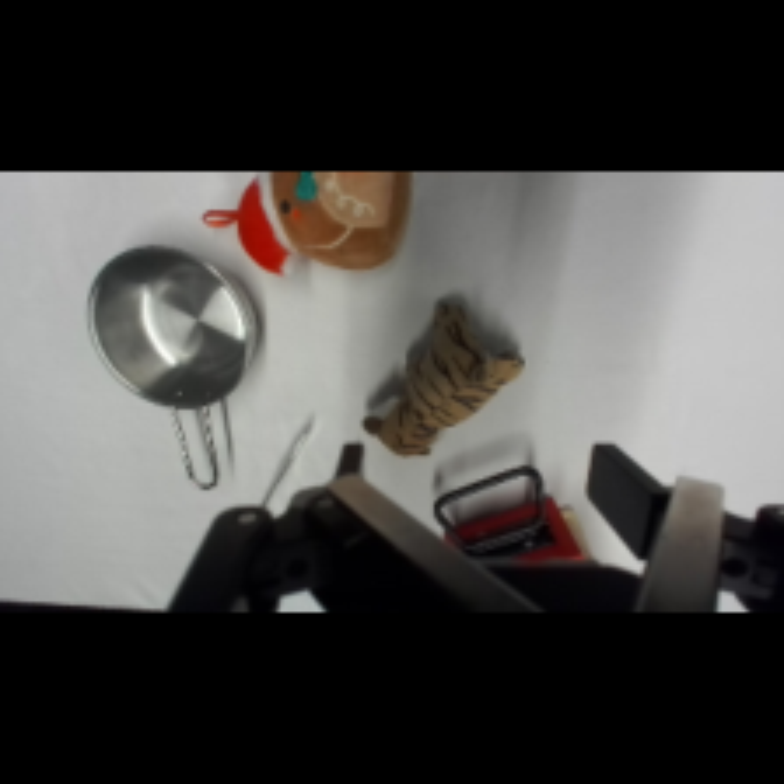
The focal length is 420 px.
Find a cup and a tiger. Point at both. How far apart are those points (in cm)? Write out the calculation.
Cup: pixel (173, 327), depth ≈ 39.0 cm
Tiger: pixel (446, 376), depth ≈ 34.1 cm
Gap across the image ≈ 25.0 cm
Depth gap = 39.0 - 34.1 = 4.9 cm
Total distance = sqrt(gap across the image^2 + depth gap^2) = sqrt(25.0^2 + 4.9^2) = 25.5 cm
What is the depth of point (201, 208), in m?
0.357
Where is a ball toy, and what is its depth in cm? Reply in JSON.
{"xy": [341, 215], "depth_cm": 30.5}
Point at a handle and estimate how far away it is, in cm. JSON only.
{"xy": [498, 512], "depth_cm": 45.0}
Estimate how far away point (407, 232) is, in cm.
35.9
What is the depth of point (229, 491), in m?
0.455
